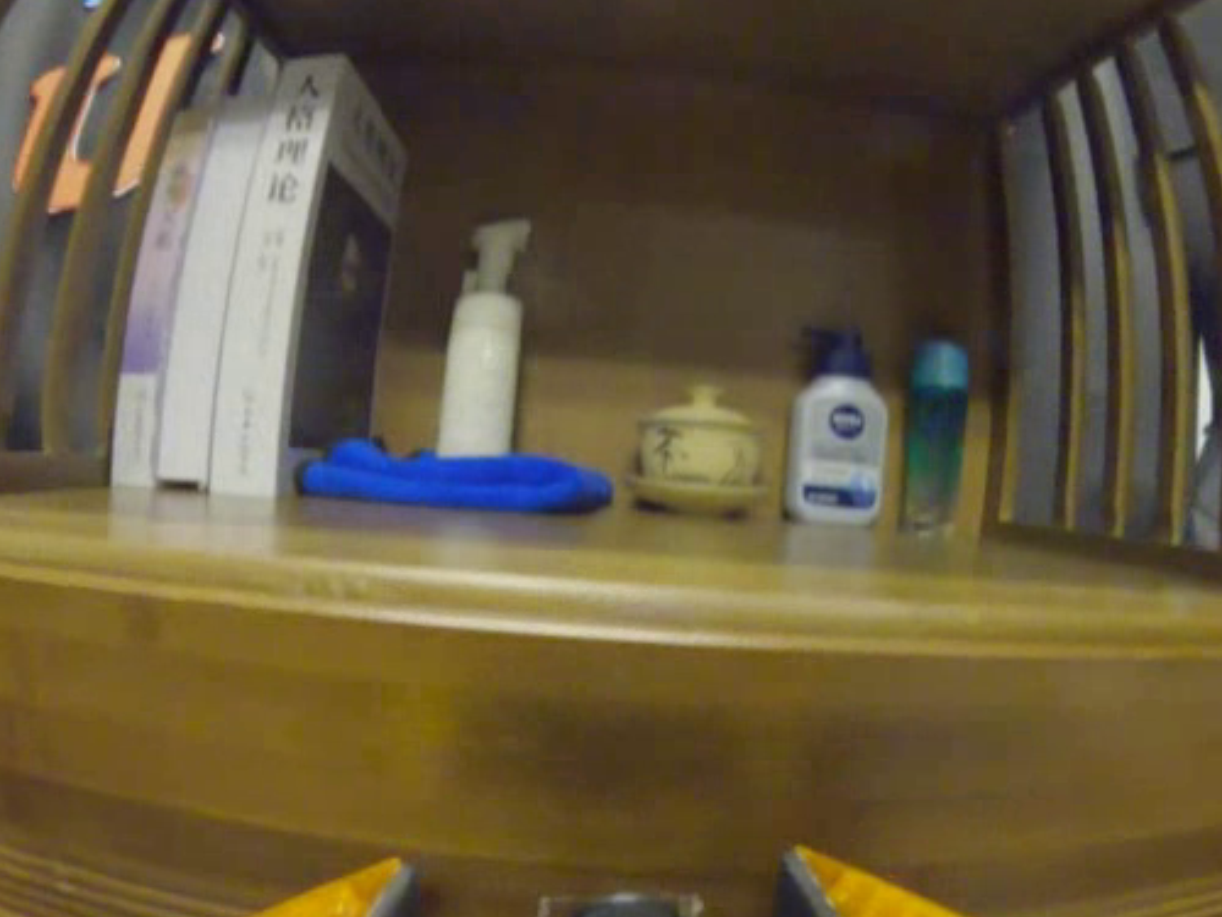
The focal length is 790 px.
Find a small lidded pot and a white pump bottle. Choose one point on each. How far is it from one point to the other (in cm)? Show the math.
Small lidded pot: pixel (700, 453), depth ≈ 52.5 cm
White pump bottle: pixel (480, 353), depth ≈ 52.4 cm
Difference across the image ≈ 17.1 cm
Depth difference = 52.5 − 52.4 = 0.1 cm
Straight-line distance = √(difference across the image² + depth difference²) = √(17.1² + 0.1²) = 17.1 cm
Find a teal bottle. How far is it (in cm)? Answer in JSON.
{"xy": [937, 431], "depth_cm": 56.4}
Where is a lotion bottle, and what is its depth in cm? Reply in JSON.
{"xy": [839, 438], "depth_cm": 55.4}
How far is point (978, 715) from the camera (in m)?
0.155
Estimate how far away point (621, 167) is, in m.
0.589
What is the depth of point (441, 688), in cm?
15.1
